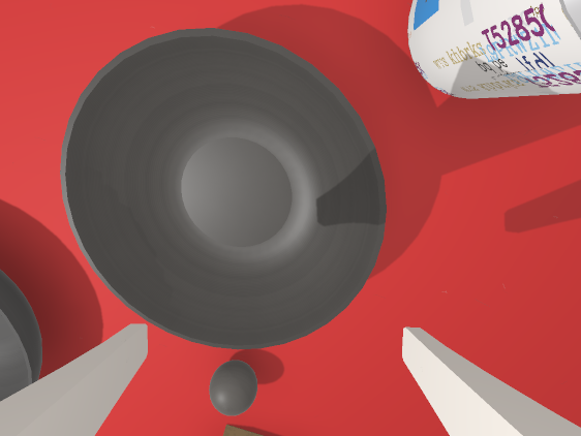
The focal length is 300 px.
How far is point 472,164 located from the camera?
174 millimetres

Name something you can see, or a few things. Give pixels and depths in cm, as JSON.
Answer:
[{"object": "bowl", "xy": [223, 188], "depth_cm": 19.0}, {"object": "ball", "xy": [233, 387], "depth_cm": 21.5}, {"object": "can", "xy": [513, 28], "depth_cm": 7.7}]

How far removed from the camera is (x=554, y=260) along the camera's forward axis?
189mm

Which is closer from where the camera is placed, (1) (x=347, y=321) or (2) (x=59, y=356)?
(1) (x=347, y=321)

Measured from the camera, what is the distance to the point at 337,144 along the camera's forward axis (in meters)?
0.152

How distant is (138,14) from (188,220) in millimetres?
125

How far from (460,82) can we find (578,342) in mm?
201

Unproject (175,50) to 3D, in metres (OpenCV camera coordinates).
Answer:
(-0.053, -0.077, 0.131)

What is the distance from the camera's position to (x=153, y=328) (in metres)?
0.245

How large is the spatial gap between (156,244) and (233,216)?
5.5 cm

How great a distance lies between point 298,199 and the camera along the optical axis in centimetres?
18.7

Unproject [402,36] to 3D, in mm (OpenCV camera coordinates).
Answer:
(58, -95, 155)

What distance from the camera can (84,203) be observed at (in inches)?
6.52

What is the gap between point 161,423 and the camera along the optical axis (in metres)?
0.286

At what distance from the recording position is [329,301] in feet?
0.561

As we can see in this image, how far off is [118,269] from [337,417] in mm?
215
